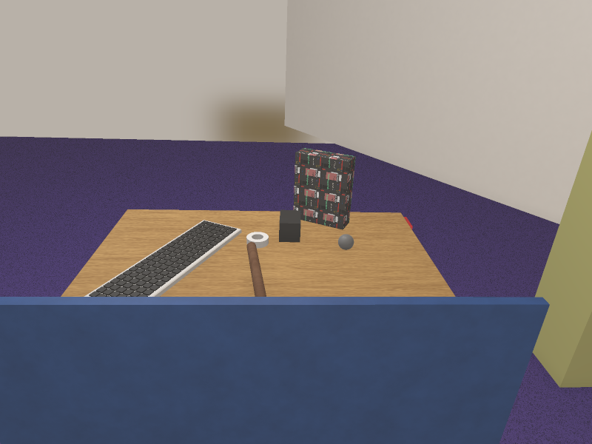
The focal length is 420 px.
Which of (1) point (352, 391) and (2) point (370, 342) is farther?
(1) point (352, 391)

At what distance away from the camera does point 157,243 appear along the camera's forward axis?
113.9cm

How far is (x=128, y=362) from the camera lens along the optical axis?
26.20 inches

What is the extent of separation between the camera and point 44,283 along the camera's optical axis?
8.340 feet

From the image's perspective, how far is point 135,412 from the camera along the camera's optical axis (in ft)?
2.342

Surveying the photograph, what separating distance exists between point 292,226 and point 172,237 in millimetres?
339

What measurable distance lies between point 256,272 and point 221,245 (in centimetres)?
18.6

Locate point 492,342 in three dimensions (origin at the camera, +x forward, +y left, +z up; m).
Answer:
(0.683, -0.319, -0.195)

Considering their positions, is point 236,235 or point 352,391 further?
point 236,235

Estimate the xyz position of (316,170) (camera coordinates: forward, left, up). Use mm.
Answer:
(1212, -59, 148)

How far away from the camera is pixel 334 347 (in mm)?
672

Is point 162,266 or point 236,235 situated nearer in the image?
point 162,266

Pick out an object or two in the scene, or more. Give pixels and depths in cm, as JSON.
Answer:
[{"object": "ball", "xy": [345, 242], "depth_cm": 111.5}, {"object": "keyboard", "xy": [169, 262], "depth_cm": 102.0}, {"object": "box", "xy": [323, 186], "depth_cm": 122.2}]

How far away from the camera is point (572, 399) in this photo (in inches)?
74.29

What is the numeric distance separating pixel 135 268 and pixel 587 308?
5.943 feet

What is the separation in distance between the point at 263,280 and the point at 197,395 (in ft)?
1.044

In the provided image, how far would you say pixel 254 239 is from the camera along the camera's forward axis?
113.7 centimetres

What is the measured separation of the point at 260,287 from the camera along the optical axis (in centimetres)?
92.4
